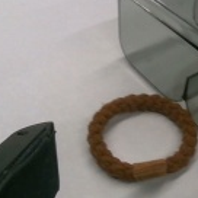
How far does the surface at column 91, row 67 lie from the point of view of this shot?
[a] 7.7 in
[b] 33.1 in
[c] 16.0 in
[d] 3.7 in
a
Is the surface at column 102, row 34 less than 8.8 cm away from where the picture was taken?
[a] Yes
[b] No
b
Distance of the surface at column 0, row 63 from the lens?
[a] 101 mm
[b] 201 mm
b
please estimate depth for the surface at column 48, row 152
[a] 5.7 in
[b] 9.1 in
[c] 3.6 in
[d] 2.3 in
c
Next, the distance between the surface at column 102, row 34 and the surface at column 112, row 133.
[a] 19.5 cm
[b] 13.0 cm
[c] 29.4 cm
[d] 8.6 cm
d
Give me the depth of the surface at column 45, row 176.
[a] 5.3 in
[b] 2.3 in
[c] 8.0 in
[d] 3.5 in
d
